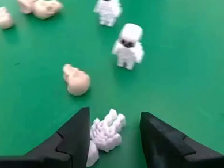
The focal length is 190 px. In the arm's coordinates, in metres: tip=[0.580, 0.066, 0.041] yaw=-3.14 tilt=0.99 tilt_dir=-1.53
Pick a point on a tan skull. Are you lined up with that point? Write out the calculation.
Tan skull: at (76, 81)
Where the gripper would land if it went straight down: (115, 119)
Gap right in the image ≈ -0.023 m
Gap up in the image ≈ 0.021 m
Image right, in the arm's axes = (cos(yaw), sin(yaw)) = (cos(-3.14), sin(-3.14)) = (-1.000, -0.002)
Image up, in the arm's axes = (-sin(yaw), cos(yaw)) = (0.002, -1.000)
Move = gap right × image right + gap up × image up = -0.023 × (-1.000, -0.002) + 0.021 × (0.002, -1.000) = (0.023, -0.021) m
Target = tip + move = (0.580, 0.066) + (0.023, -0.021) = (0.603, 0.045) m
Distance to move = √(0.023² + (-0.021)²) = 0.031 m
Lined up (within 0.02 m)? 0.031 ≥ 0.02, so no
